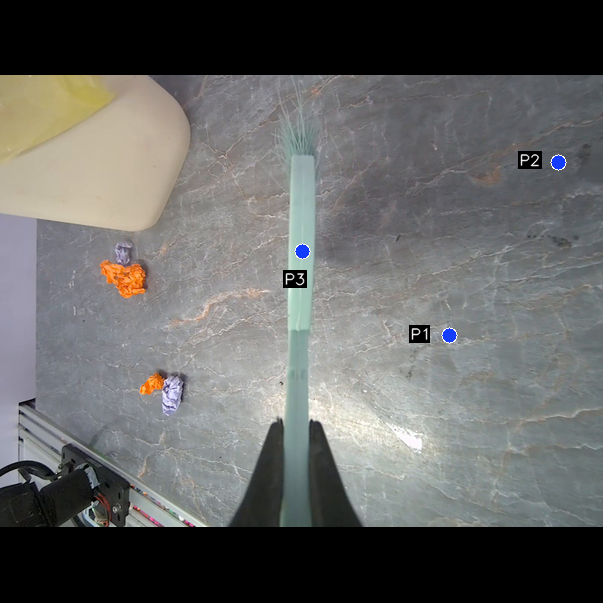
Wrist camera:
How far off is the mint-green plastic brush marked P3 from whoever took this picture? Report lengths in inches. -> 3.8 inches
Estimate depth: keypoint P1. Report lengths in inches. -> 8.6 inches
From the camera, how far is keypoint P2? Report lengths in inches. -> 7.3 inches
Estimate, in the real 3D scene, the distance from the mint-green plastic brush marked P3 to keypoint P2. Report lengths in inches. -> 8.6 inches
